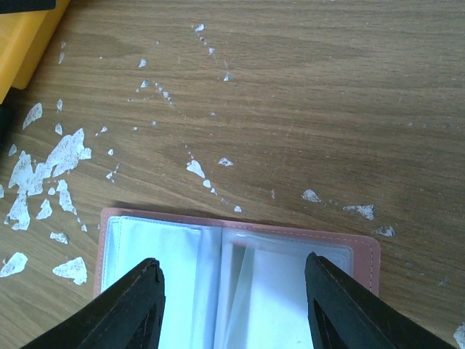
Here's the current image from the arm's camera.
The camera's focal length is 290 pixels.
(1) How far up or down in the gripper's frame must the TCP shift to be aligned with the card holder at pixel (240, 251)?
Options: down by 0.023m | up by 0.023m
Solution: down by 0.023m
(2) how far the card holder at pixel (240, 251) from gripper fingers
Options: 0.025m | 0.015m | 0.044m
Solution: 0.044m
